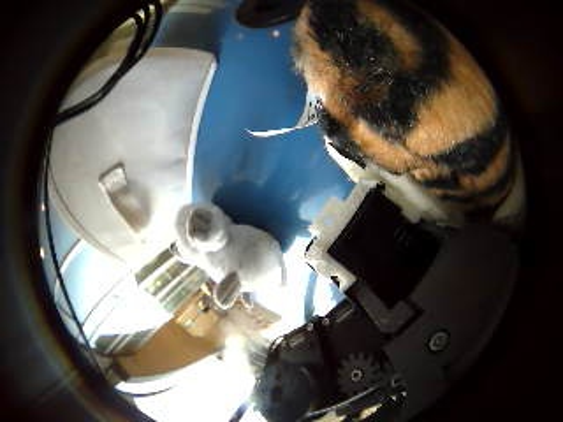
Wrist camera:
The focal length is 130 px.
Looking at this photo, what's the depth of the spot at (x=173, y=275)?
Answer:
236 centimeters
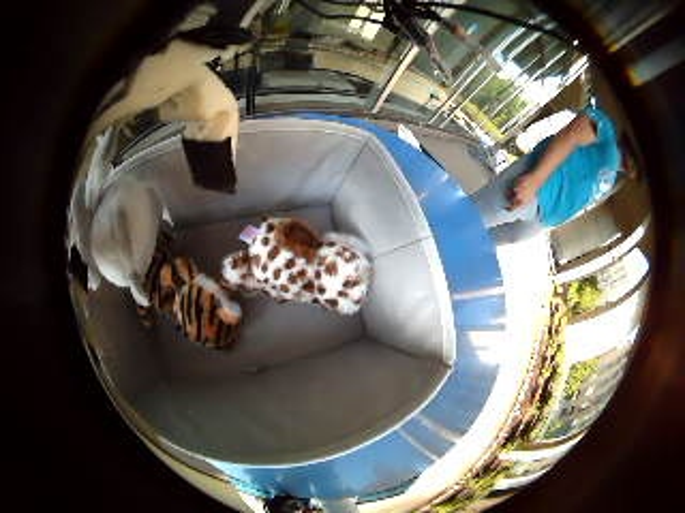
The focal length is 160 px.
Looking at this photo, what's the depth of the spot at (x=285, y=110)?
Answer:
96 centimeters
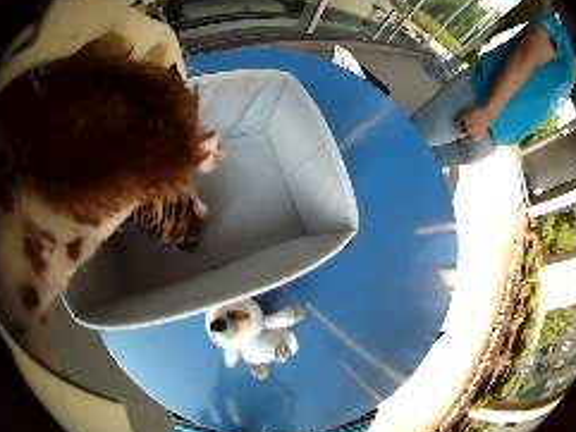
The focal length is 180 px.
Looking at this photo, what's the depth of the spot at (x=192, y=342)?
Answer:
25 centimeters
